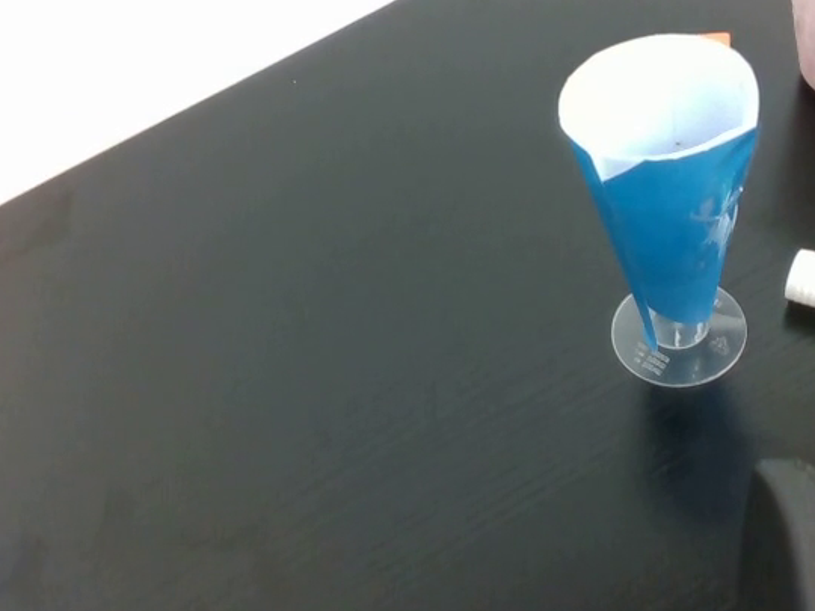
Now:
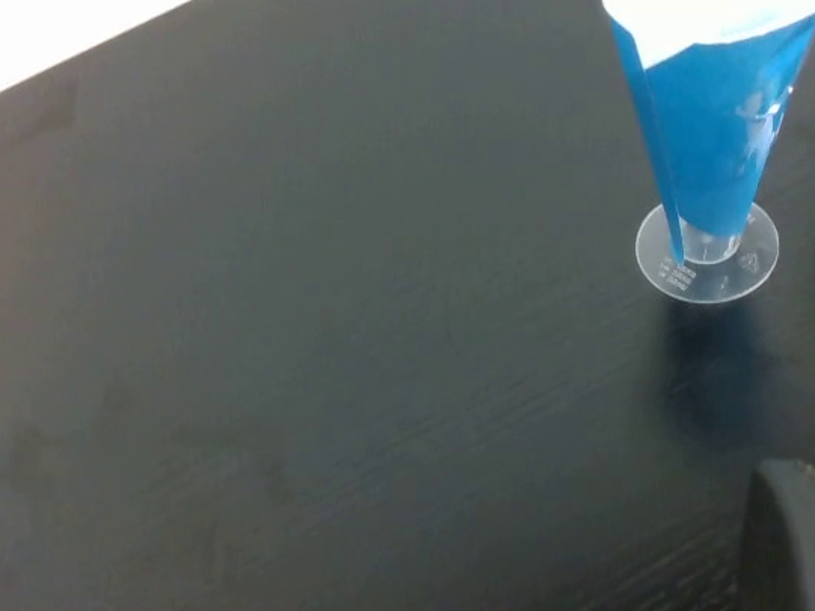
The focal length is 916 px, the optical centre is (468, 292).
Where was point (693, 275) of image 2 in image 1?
[667, 360]
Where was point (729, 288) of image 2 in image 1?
[702, 371]
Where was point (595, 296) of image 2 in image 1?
[575, 384]
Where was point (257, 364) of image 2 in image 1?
[253, 465]
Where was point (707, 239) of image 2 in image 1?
[676, 326]
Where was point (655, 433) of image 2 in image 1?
[640, 516]
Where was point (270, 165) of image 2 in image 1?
[260, 269]
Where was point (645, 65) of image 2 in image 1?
[602, 178]
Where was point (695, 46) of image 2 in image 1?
[645, 162]
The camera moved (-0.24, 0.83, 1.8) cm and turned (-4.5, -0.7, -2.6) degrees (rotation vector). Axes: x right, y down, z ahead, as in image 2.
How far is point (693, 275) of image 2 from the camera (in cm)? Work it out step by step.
Same point in image 1: (667, 360)
Lens distortion: small
Without the rotation = (667, 360) rotated by (4.5, 0.7, 2.6) degrees = (676, 297)
Shift in y = 297 − 275 = 22 px
Pixels from centre = 297 − 292 = 5 px
Depth = (focal length × move down − pixels from centre × move ahead) ÷ shift = (916 × 0.83 − 5 × 1.8) ÷ 22 = (760.28 − 9) ÷ 22 = 751.28 ÷ 22 = 34.1 cm
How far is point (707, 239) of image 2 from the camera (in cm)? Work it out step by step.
Same point in image 1: (676, 326)
Lens distortion: small
Without the rotation = (676, 326) rotated by (4.5, 0.7, 2.6) degrees = (688, 264)
Shift in y = 264 − 239 = 25 px
Pixels from centre = 264 − 292 = -28 px
Depth = (focal length × move down − pixels from centre × move ahead) ÷ shift = (916 × 0.83 − (-28) × 1.8) ÷ 25 = (760.28 − (-50.4)) ÷ 25 = 810.68 ÷ 25 = 32.4 cm
